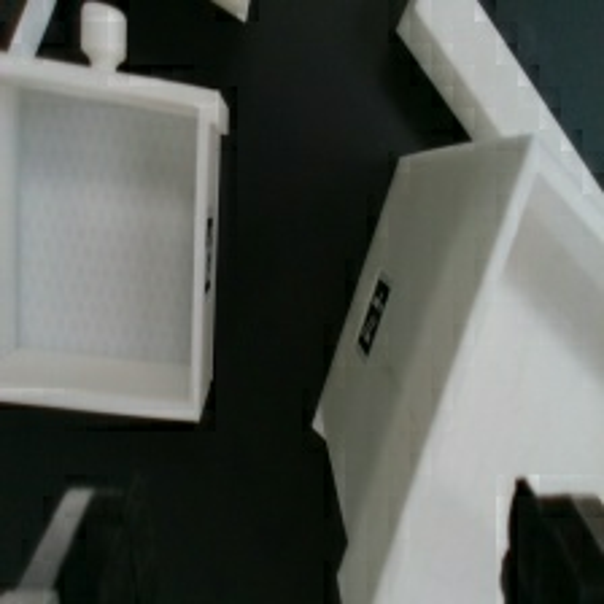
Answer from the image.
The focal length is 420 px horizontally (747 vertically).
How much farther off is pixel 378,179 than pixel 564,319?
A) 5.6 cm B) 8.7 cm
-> B
